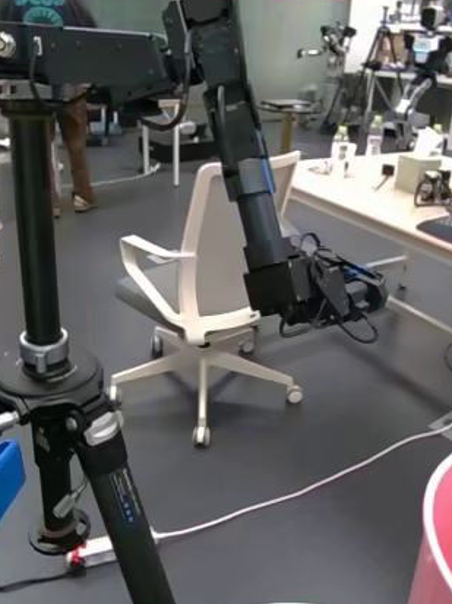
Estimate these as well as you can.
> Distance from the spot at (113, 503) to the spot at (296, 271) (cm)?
29 cm
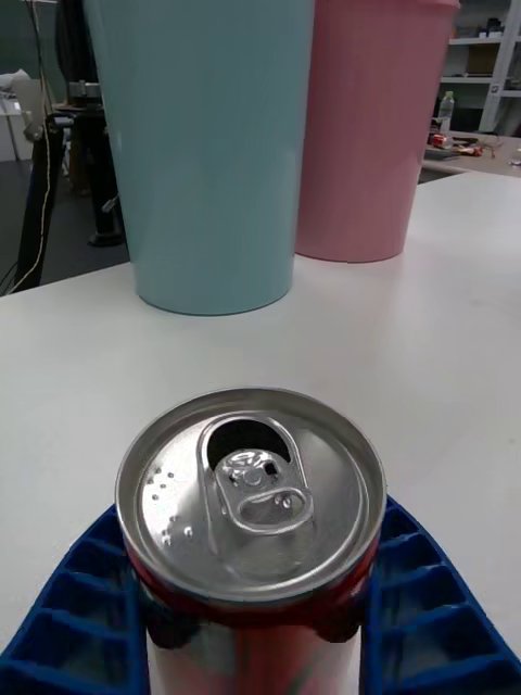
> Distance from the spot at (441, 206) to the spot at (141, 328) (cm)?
53 cm
